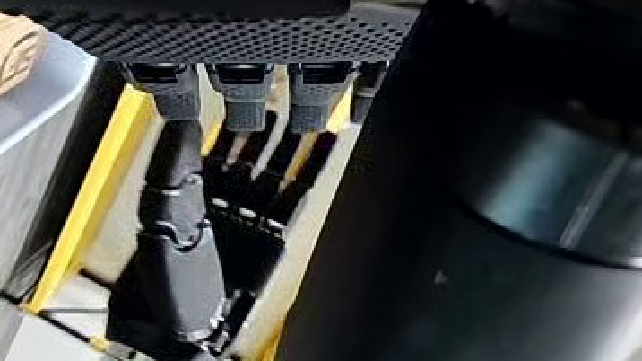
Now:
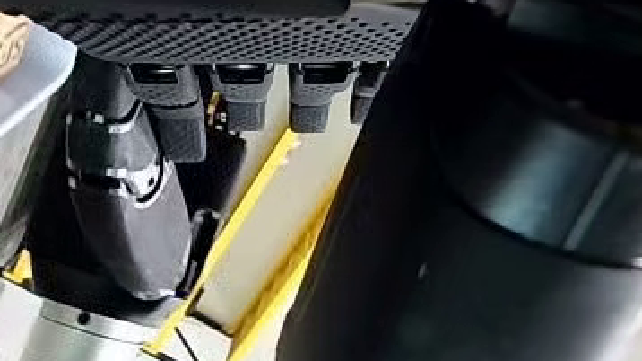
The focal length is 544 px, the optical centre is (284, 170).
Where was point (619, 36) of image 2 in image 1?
on the gripper
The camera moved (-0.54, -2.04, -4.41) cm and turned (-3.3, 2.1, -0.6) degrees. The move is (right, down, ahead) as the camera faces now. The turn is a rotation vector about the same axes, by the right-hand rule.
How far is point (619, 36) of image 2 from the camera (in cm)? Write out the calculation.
Same point in image 1: it moves with the camera, so can't triangulate
Depth: about 5.5 cm
